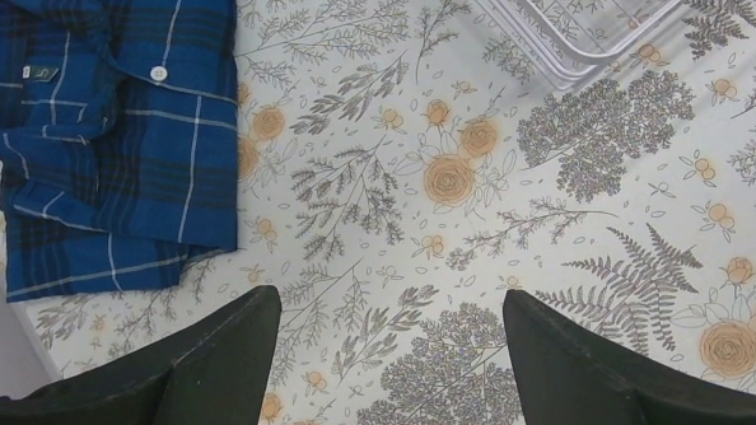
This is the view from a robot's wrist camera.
| remaining stroke from fingertips to the folded blue plaid shirt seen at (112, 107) | 24.7 cm |
| left or right from the gripper to the folded blue plaid shirt | Left |
